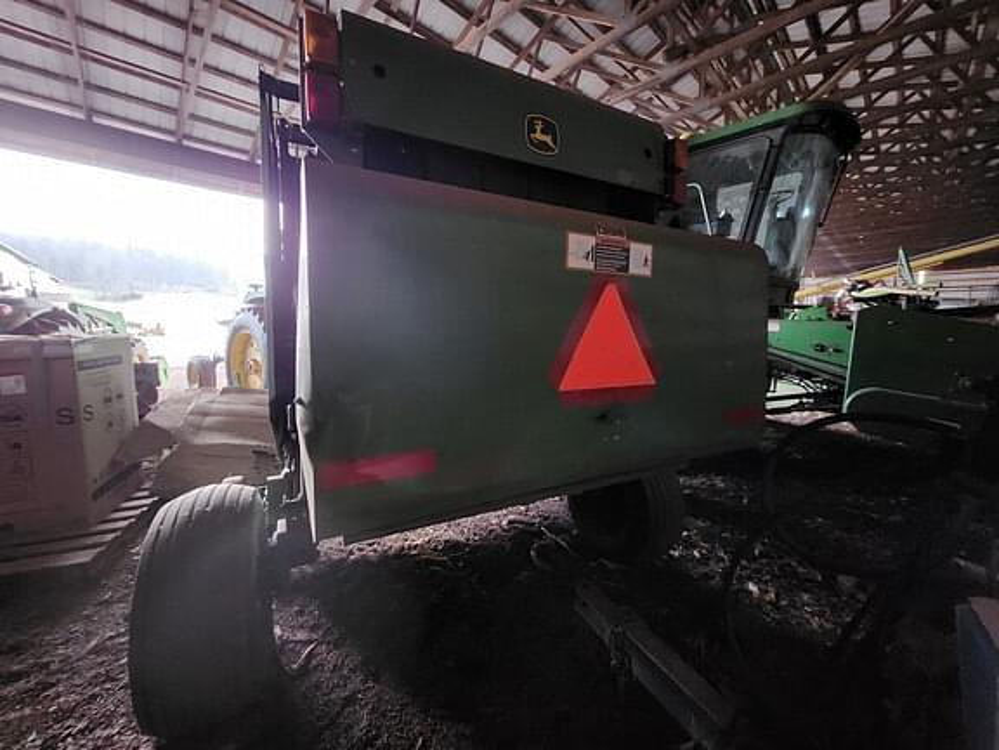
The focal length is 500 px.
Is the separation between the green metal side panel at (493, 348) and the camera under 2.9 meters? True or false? True
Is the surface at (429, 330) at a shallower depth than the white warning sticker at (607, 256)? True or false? True
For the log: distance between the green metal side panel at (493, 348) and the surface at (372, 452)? 0.37 meters
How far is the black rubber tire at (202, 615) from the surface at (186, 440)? 1.98 meters
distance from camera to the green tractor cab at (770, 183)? 3.39 meters
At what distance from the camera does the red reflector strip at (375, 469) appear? 1.11 meters
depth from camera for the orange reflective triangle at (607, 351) 1.39 meters
